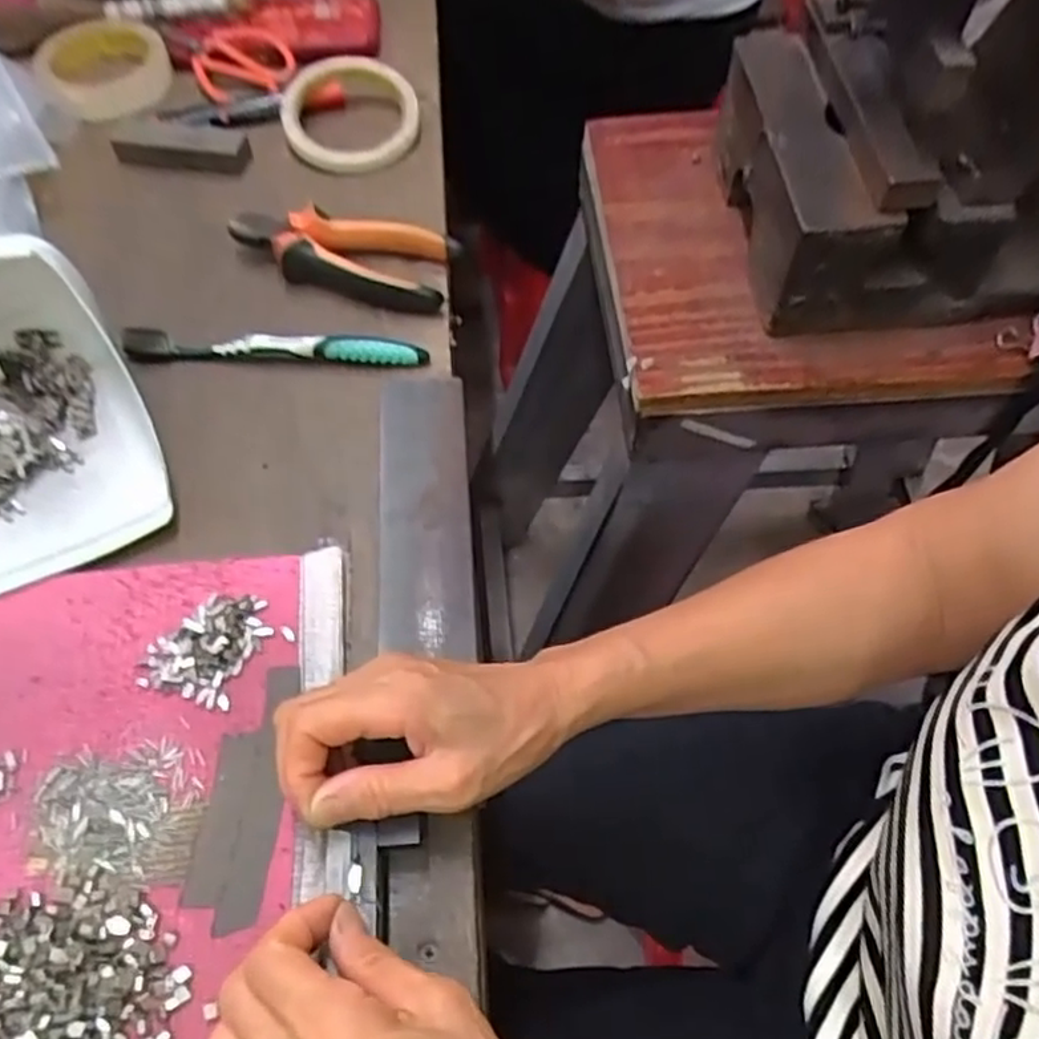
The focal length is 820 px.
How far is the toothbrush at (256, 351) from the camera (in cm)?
50.3
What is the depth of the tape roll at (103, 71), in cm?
64.0
